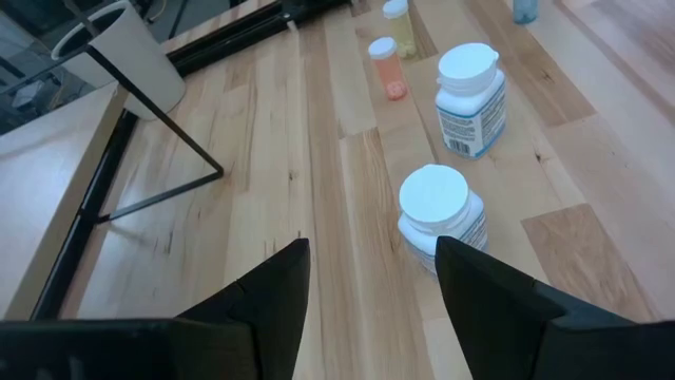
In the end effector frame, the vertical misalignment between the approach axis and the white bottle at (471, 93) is four centimetres up.
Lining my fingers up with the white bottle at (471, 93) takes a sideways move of eight centimetres to the right.
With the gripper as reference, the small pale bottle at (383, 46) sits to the right.
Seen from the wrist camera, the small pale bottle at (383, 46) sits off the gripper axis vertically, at eight centimetres up.
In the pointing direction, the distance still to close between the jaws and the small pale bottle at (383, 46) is twenty-seven centimetres.
